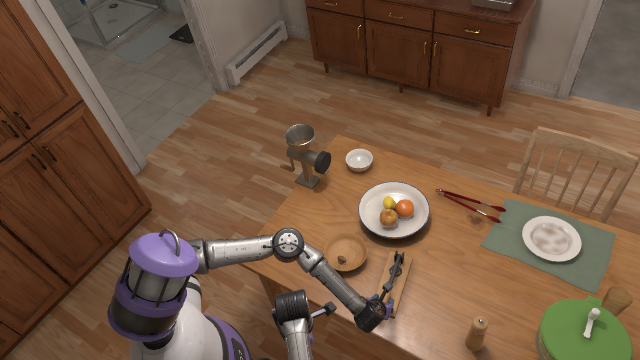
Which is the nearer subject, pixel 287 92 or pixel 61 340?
pixel 61 340

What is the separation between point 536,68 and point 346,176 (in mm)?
1999

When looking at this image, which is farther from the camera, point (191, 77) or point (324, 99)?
point (191, 77)

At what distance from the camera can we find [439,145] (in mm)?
3089

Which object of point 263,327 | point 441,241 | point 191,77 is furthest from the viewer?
point 191,77

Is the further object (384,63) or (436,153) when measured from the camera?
(384,63)

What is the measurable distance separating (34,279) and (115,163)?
73.3 centimetres

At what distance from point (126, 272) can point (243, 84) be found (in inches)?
121.00

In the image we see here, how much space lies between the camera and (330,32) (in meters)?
3.367

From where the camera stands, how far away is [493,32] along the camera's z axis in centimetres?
268.2

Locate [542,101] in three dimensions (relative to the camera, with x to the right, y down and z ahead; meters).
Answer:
(1.603, -0.566, 3.248)

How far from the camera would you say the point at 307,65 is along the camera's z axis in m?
3.898

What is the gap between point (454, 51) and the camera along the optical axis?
9.560 ft

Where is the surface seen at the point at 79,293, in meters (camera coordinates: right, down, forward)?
(-1.421, 0.671, 2.663)

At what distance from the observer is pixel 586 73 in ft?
11.115

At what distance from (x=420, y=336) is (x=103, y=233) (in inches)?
78.70

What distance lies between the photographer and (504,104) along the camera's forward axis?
3.276 m

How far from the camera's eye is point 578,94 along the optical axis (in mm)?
3250

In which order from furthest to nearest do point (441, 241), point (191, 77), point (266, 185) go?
point (191, 77) > point (266, 185) > point (441, 241)

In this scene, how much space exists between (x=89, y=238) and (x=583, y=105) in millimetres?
3344

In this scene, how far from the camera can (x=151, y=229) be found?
291.5cm

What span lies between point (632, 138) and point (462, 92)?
1110 mm

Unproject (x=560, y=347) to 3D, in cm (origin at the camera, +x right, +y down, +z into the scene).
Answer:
(68.8, 47.9, 128.9)
